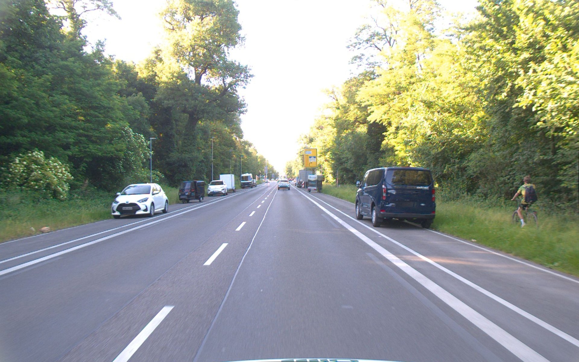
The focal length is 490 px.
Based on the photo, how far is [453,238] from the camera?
1364 cm

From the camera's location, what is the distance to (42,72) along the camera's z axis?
2890 cm

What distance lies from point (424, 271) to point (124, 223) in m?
13.7

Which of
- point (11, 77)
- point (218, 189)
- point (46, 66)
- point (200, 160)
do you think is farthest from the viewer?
point (200, 160)

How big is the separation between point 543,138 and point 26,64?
2855 cm

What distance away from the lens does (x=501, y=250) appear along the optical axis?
1160cm

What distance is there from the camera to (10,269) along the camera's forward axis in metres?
8.97

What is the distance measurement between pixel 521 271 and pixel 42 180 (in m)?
24.5

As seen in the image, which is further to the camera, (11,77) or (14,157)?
(14,157)

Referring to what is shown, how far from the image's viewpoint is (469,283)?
7555mm

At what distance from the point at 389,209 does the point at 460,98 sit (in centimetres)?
1623

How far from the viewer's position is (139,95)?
53384 millimetres

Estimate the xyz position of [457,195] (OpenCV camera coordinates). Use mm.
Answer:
(9656, 950, 28863)

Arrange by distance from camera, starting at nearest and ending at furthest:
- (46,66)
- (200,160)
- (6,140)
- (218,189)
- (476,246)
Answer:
(476,246), (6,140), (46,66), (218,189), (200,160)

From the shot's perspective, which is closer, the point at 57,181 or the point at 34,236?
the point at 34,236

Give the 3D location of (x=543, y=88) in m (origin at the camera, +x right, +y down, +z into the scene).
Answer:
(8.34, -2.85, 16.31)

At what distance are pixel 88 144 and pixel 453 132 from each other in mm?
22764

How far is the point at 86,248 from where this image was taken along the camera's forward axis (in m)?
11.7

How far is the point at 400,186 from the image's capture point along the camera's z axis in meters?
15.9

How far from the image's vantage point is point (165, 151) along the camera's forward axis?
6565 centimetres

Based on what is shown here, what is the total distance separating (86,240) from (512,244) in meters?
11.1

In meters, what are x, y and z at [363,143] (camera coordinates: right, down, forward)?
(7.93, -3.81, 55.91)

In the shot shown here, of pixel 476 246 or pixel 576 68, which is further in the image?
pixel 576 68
